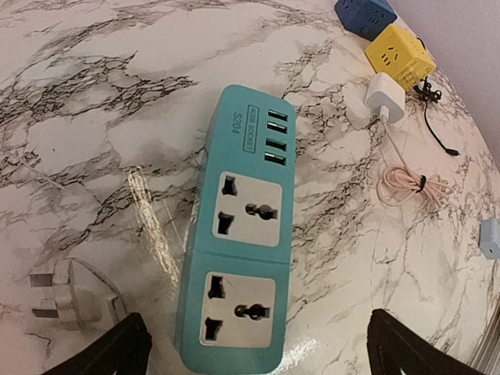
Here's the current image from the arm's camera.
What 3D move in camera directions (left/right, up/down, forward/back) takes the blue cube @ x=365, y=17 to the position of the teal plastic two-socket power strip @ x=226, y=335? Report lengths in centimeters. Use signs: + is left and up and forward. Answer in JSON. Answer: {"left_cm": 16.0, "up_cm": -29.8, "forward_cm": -17.4}
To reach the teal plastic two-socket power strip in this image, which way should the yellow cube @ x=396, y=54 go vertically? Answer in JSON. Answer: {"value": "down"}
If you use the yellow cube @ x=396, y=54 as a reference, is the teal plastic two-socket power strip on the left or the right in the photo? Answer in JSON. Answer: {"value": "left"}
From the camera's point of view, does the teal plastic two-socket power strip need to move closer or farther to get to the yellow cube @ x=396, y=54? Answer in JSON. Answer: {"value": "farther"}
